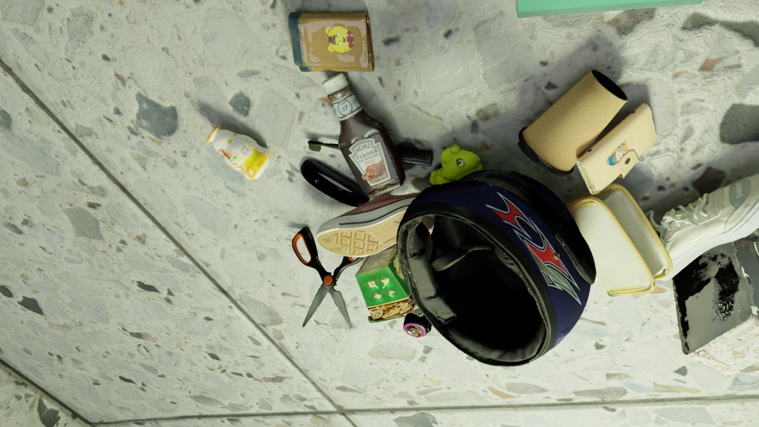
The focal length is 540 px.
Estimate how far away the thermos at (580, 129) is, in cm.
73.8
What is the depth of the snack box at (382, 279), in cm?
104.5
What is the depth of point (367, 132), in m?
0.823
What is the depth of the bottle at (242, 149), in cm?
94.6
